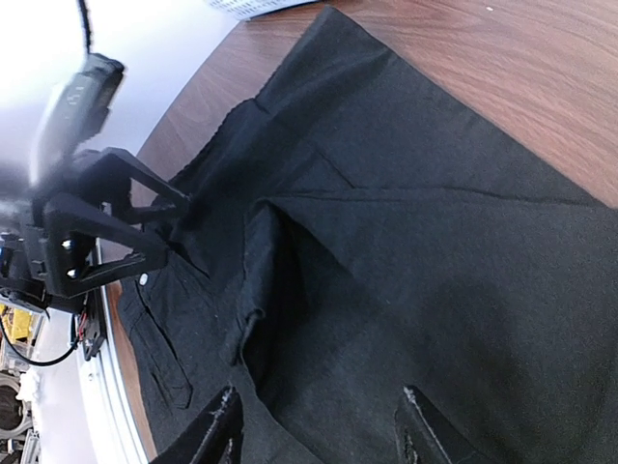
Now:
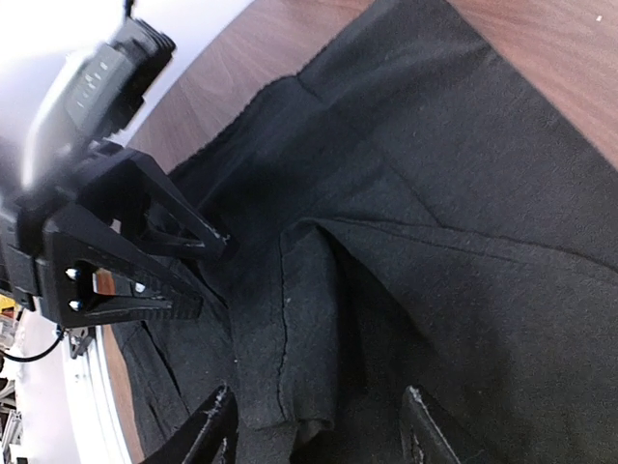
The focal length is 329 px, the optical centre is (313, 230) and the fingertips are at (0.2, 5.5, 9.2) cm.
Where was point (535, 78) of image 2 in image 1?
[428, 68]
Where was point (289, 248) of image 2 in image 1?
[249, 222]
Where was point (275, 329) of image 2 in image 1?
[238, 276]
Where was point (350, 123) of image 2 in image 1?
[290, 127]
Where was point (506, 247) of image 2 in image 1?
[399, 193]
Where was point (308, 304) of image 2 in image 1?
[259, 253]
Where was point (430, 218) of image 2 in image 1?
[345, 184]
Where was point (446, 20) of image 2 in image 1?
[357, 38]
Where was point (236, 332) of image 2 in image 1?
[215, 292]
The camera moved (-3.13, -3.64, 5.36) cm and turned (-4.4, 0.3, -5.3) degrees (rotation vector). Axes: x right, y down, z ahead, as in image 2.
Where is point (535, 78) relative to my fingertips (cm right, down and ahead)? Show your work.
Match in image 1: (428, 68)
Lens distortion: too large to triangulate
Estimated depth ≈ 13.9 cm
Right of the camera ≈ 12.2 cm
Down from the camera ≈ -8.3 cm
Offset = (right, down, depth) − fingertips = (12.2, -8.3, 13.9) − (0.2, 5.5, 9.2) = (12.0, -13.8, 4.7) cm
Is that point where the fingertips would close? no
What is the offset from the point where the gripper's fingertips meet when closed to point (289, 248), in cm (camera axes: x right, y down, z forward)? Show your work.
Match in image 1: (249, 222)
Lens distortion: small
With the camera's turn undone = (249, 222) rotated by (4.4, -0.3, 5.3) degrees = (249, 191)
Disparity in y = 191 − 248 = -57 px
Pixels from centre = 191 − 230 = -39 px
Depth = (focal length × move down − pixels from centre × move ahead) / disparity = (329 × (-3.64) − (-39) × 5.36) / (-57) = (-1197.56 − (-209.04)) / (-57) = -988.52 / (-57) = 17.3 cm
Right of the camera = (x − centre x) × depth / focal length = (289 − 313) × 17.3 / 329 = -1.3 cm
Down from the camera = (y − centre y) × depth / focal length = (248 − 230) × 17.3 / 329 = 0.9 cm
Offset = (right, down, depth) − fingertips = (-1.3, 0.9, 17.3) − (0.2, 5.5, 9.2) = (-1.5, -4.6, 8.1) cm
Is that point where the fingertips would close? no
